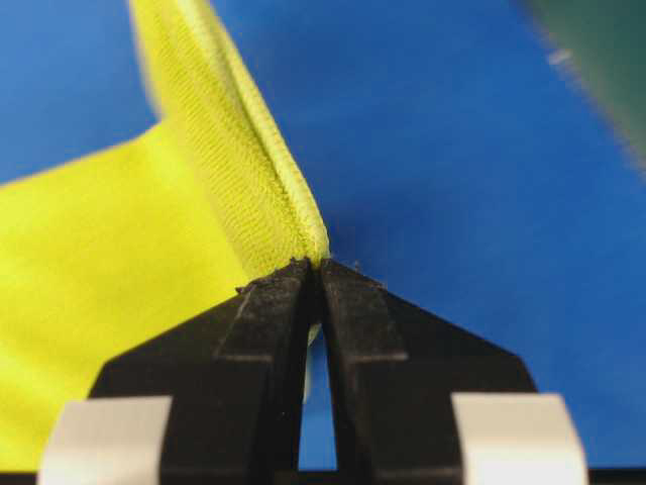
Q: Guess how far pixel 412,173 is from the lens. Report lengths in millimetres.
A: 329
Q: Would you say pixel 506,158 or pixel 139,412 is farther from the camera?
A: pixel 506,158
Q: Need to know the nearer one: pixel 135,117 or pixel 238,355.
A: pixel 238,355
Q: How far away does pixel 225,430 sit from the point where this was shot in millimetres?
A: 76
